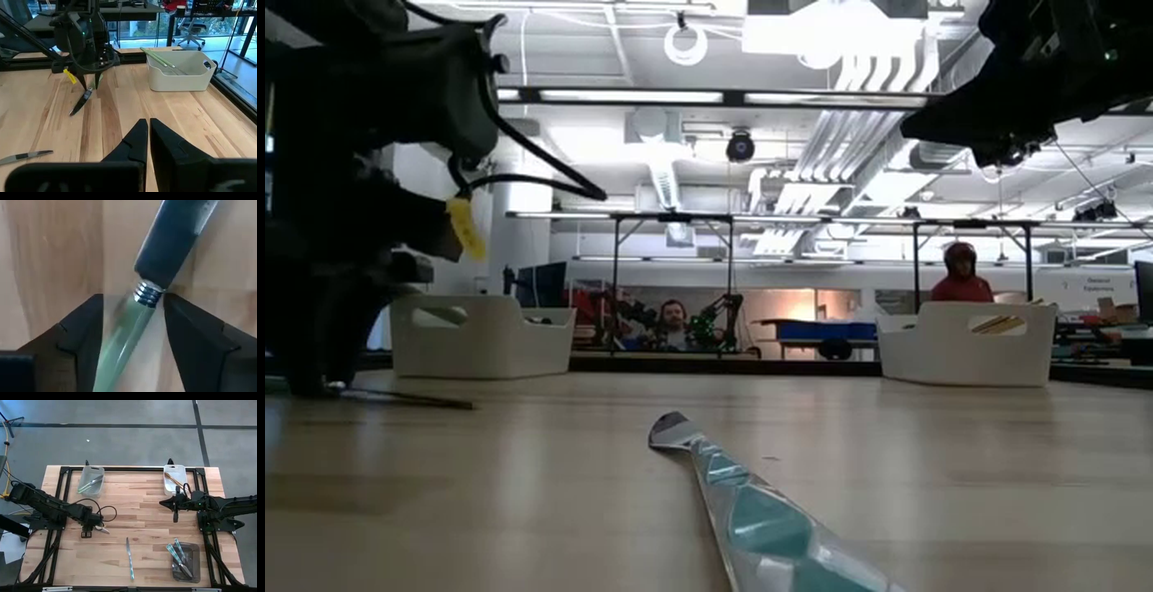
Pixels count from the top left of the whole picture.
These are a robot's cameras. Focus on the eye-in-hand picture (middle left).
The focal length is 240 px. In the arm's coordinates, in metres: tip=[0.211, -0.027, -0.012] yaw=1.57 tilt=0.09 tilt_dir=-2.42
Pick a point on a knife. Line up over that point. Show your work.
Knife: at (176, 233)
Spot straight below the gripper: (137, 304)
Offset right in the image: about 0.015 m
Offset up in the image: about 0.034 m
Image right, in the arm's axes = (cos(yaw), sin(yaw)) = (cos(1.57), sin(1.57)) = (0.001, 1.000)
Image up, in the arm's axes = (-sin(yaw), cos(yaw)) = (-1.000, 0.001)
Move = offset right * image right + offset up * image up = 0.015 * (0.001, 1.000) + 0.034 * (-1.000, 0.001) = (-0.034, 0.015) m
New position = tip + move = (0.211, -0.027) + (-0.034, 0.015) = (0.177, -0.012) m
Distance to move = sqrt((-0.034)^2 + 0.015^2) = 0.037 m
Lined up already (within 0.02 m)? 0.037 >= 0.02, so no
